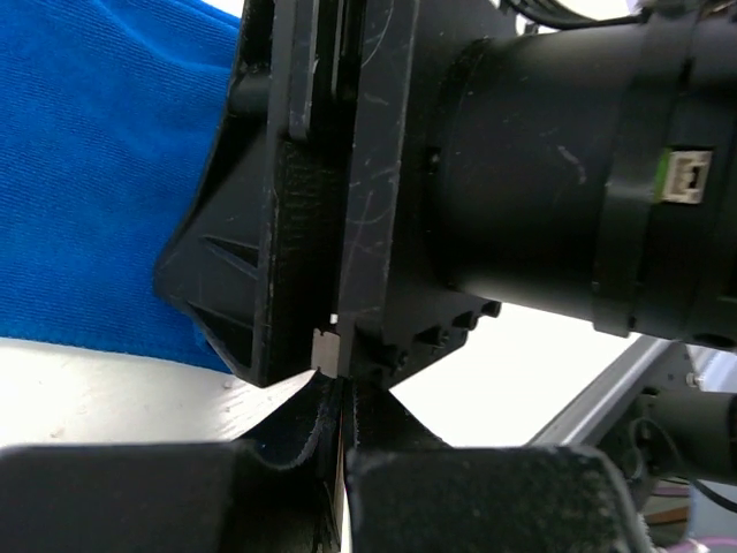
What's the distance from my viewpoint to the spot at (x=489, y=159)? Looking through the camera, the spot at (x=489, y=159) is about 0.077 m away.
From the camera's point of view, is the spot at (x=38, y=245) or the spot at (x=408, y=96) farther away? Out of the spot at (x=408, y=96) and the spot at (x=38, y=245), the one further from the camera is the spot at (x=38, y=245).
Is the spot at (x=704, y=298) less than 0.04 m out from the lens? No
